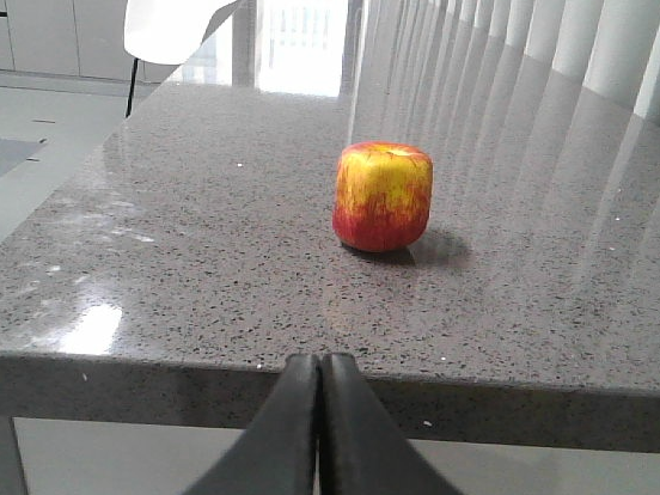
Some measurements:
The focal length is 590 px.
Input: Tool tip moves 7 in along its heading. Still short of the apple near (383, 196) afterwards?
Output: yes
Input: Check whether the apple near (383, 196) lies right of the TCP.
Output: yes
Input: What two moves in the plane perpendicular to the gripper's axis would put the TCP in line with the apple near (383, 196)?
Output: right: 1.6 in, down: 1.1 in
